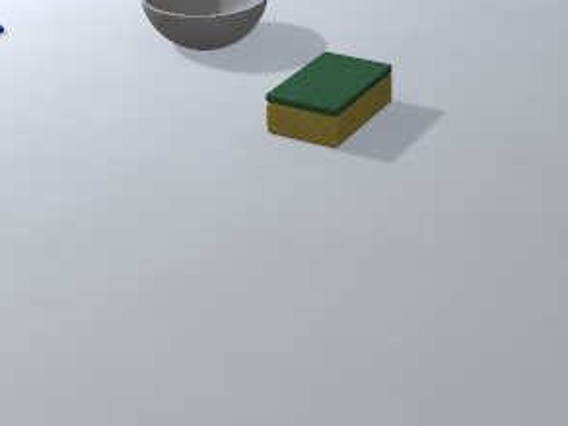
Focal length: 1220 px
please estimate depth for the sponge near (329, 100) 85.1 cm
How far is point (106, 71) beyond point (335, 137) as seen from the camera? 13.4 cm
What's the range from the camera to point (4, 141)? 87.7 cm
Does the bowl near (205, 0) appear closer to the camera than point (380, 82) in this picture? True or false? false
